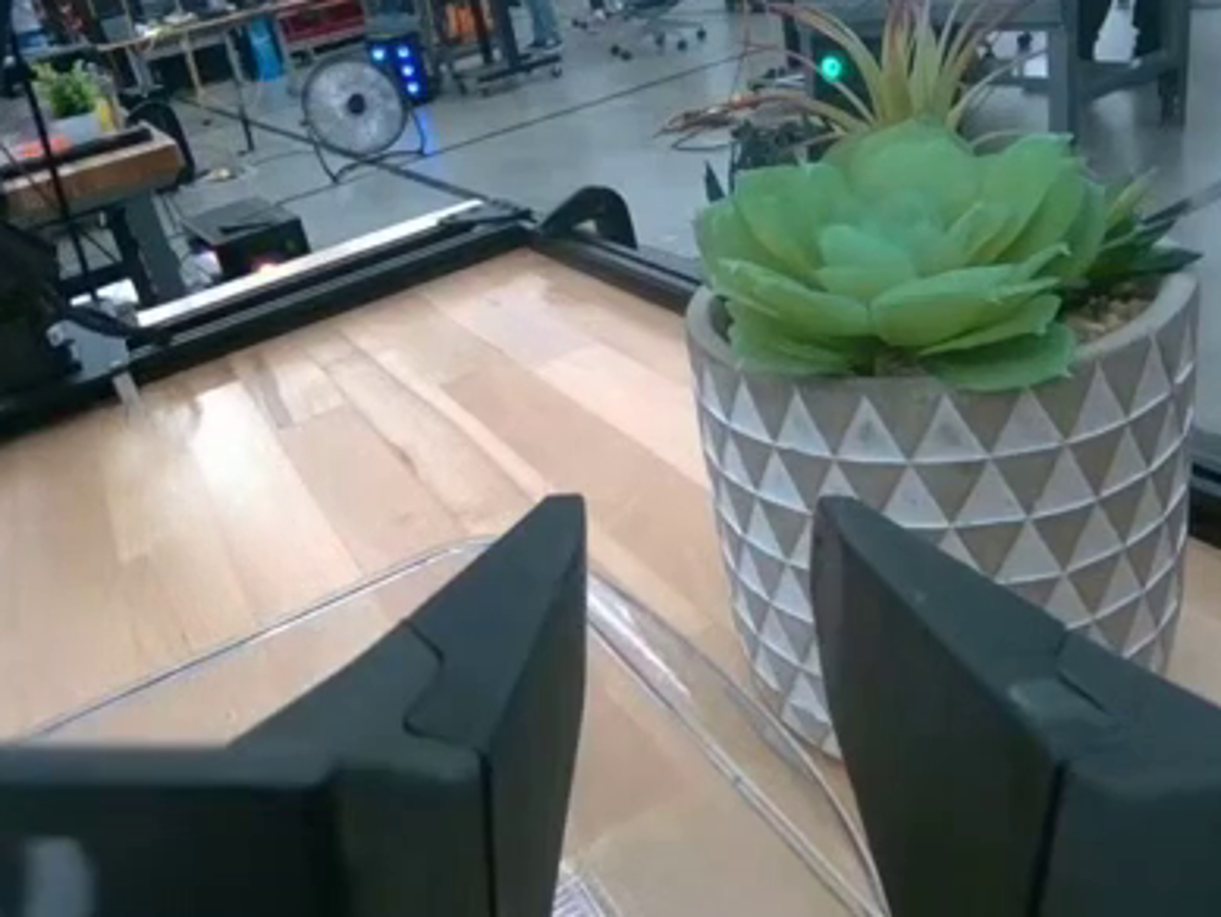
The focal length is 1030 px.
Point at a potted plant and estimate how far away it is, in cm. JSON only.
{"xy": [940, 315], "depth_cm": 21.1}
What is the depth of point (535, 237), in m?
0.805
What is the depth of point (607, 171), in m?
3.184
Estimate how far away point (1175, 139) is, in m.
3.289
